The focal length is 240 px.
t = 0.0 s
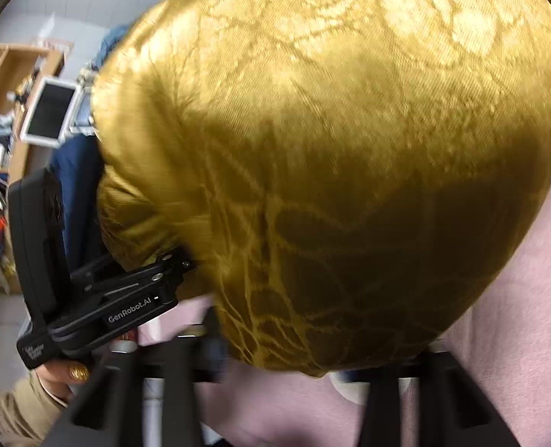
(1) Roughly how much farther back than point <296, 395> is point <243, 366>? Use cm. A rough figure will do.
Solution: 5 cm.
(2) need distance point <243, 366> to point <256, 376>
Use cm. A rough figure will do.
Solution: 2 cm.
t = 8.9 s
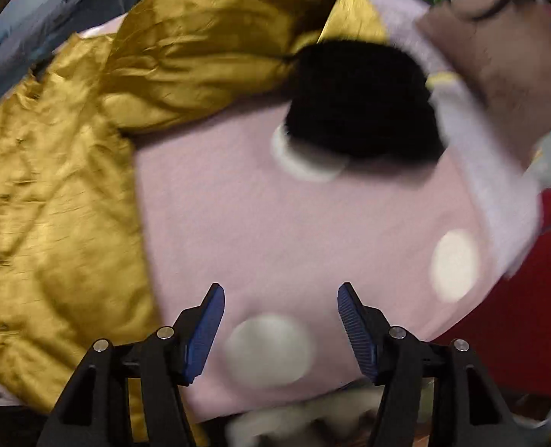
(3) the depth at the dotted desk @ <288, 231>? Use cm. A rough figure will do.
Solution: 23 cm.
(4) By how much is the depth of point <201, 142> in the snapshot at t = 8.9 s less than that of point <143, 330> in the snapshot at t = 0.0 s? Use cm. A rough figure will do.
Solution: 19 cm.
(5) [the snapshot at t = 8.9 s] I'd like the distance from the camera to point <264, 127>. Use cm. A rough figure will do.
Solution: 25 cm.
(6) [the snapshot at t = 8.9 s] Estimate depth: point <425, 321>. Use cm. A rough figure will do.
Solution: 21 cm.
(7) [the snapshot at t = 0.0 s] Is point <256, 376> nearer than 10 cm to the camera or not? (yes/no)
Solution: No.
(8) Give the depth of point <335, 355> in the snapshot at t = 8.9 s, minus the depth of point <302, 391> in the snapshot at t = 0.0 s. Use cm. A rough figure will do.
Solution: 4 cm.
